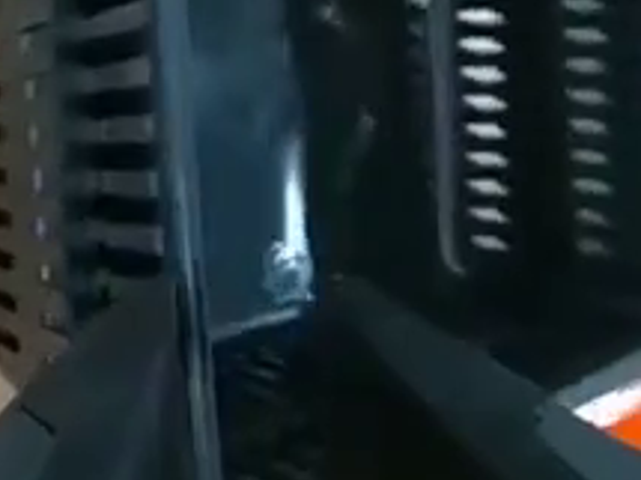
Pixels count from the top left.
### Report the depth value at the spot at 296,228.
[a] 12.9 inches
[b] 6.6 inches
a

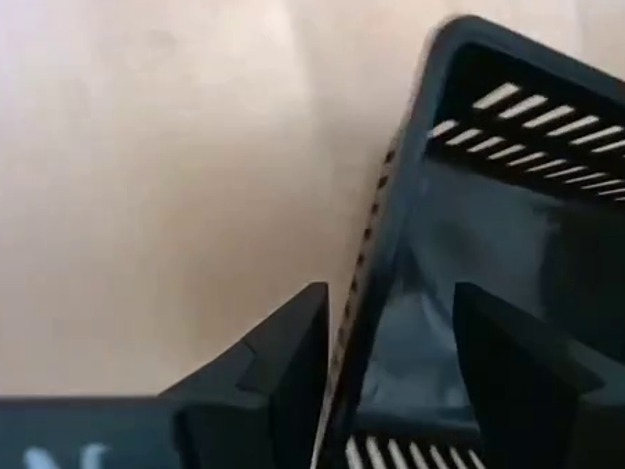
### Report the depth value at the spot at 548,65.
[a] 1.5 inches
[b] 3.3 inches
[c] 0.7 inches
b

